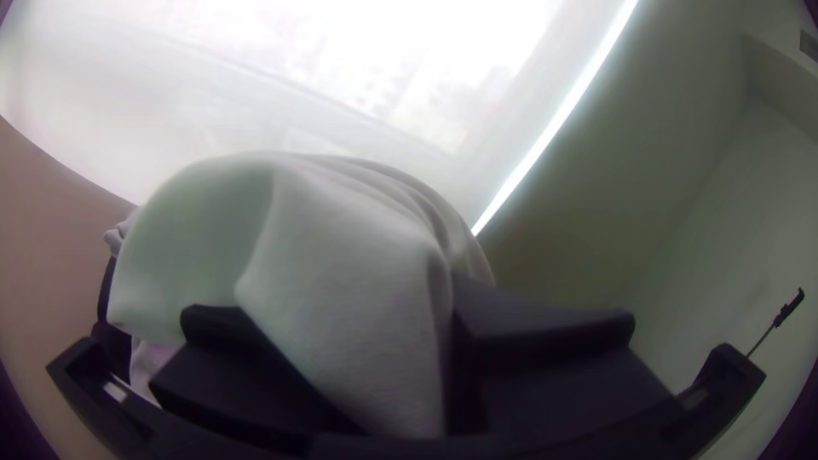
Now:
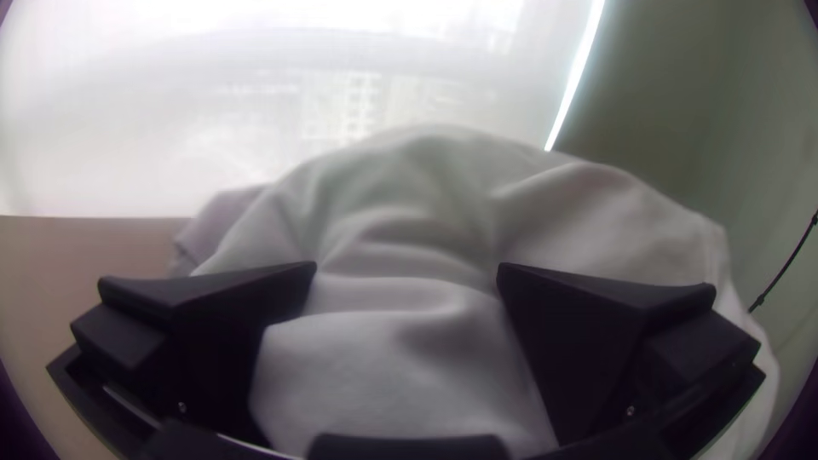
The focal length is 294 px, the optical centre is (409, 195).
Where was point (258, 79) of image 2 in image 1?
[227, 120]
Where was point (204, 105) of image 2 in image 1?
[182, 121]
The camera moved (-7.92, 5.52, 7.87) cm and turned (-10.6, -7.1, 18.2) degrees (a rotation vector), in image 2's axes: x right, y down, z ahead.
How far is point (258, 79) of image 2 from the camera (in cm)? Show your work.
Match in image 1: (227, 120)
Lens distortion: too large to triangulate
Depth by eye: about 35.6 cm
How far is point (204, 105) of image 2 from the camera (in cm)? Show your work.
Match in image 1: (182, 121)
Lens distortion: too large to triangulate
Depth by eye: about 34.9 cm
